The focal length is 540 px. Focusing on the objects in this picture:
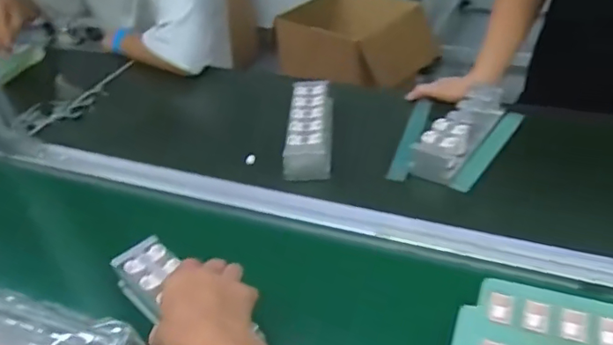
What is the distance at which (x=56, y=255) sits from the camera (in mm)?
1259

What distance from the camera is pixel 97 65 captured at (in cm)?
112.7

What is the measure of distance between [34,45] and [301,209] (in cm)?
67.7

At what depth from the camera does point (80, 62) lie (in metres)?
1.092

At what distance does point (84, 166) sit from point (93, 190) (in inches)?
13.76

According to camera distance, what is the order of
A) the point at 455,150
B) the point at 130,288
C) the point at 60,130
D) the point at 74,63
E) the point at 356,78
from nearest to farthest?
the point at 130,288 → the point at 455,150 → the point at 60,130 → the point at 74,63 → the point at 356,78

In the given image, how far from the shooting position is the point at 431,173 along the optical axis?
26.57 inches

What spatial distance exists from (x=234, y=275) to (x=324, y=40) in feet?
4.994

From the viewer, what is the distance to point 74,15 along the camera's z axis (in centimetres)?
142.5

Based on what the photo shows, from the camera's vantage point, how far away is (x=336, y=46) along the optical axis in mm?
1898

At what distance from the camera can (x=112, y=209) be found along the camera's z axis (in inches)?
47.86

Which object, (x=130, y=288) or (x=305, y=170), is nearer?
(x=130, y=288)

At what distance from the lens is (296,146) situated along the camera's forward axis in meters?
0.702

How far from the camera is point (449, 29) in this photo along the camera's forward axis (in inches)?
100.70

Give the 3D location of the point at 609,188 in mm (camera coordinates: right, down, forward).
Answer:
(404, 22, 691)

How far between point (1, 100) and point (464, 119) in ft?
2.217

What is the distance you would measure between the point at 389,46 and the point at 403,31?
0.417 feet

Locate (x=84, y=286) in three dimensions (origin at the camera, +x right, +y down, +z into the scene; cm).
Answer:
(-53.4, 27.5, 131.4)

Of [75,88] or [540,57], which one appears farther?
[75,88]

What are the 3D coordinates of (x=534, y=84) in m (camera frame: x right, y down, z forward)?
(0.421, -0.163, 0.971)

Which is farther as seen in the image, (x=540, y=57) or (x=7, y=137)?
(x=540, y=57)

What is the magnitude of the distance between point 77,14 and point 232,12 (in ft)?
2.785

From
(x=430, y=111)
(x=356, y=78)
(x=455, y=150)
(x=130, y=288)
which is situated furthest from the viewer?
(x=356, y=78)
